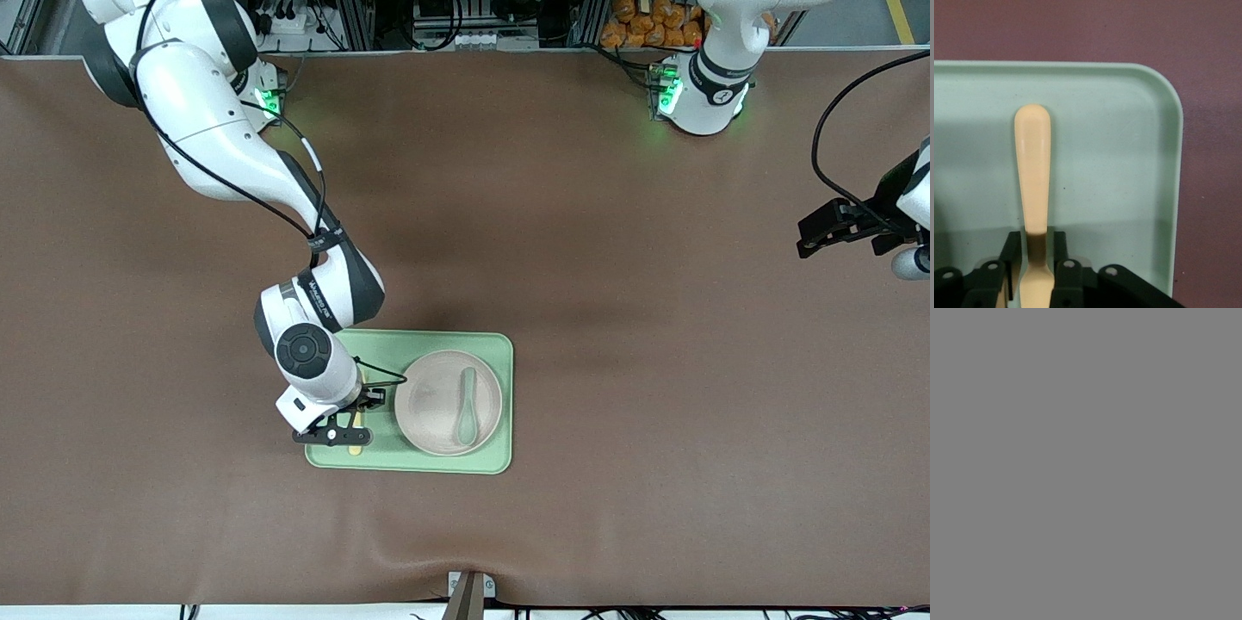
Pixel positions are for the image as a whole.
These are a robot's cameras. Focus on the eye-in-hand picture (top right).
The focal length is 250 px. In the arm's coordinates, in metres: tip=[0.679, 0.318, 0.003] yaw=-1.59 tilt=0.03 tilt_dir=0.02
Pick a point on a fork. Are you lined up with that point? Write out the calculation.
Fork: at (1033, 167)
Spot straight below the gripper: (1037, 245)
Gap right in the image ≈ 0.000 m
Gap up in the image ≈ 0.054 m
Image right, in the arm's axes = (cos(yaw), sin(yaw)) = (cos(-1.59), sin(-1.59)) = (-0.019, -1.000)
Image up, in the arm's axes = (-sin(yaw), cos(yaw)) = (1.000, -0.019)
Move = gap right · image right + gap up · image up = 0.000 · (-0.019, -1.000) + 0.054 · (1.000, -0.019) = (0.054, -0.001) m
Goal = tip + move = (0.679, 0.318) + (0.054, -0.001) = (0.733, 0.317) m
Length of the move = √(0.054² + (-0.001)²) = 0.054 m
Lined up (within 0.02 m)? 0.054 ≥ 0.02, so no
